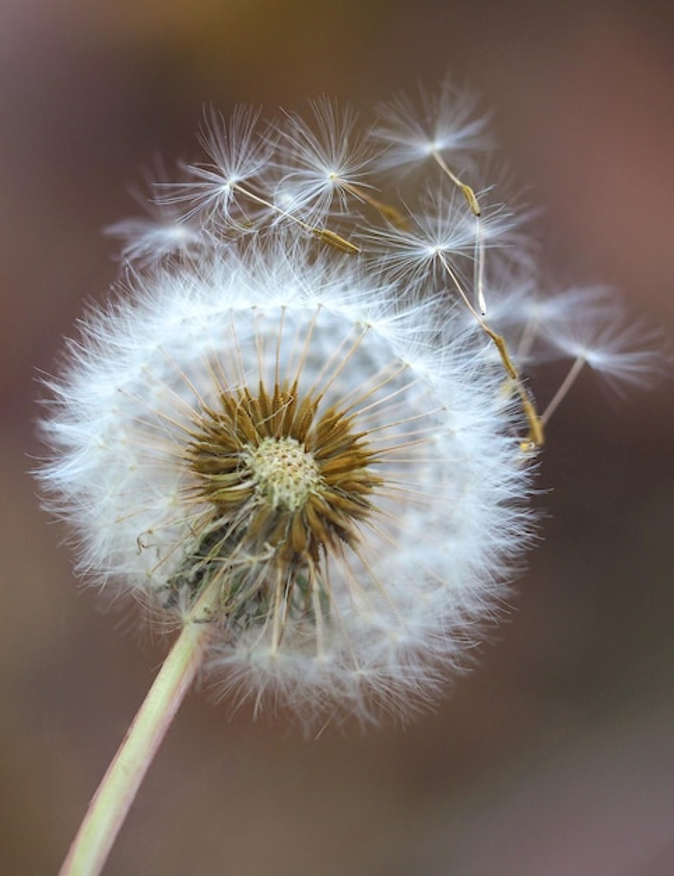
(1) How broad is the dried dandelion florets? Measure in millimetres.
Solution: Approximately 41 millimeters
(2) how wide the brown flower center is? Measure in millimetres.
Solution: Approximately 15 millimeters
(3) What distance separates the dried dandelion florets from the camera? Measure in millimetres.
Solution: Approximately 113 millimeters
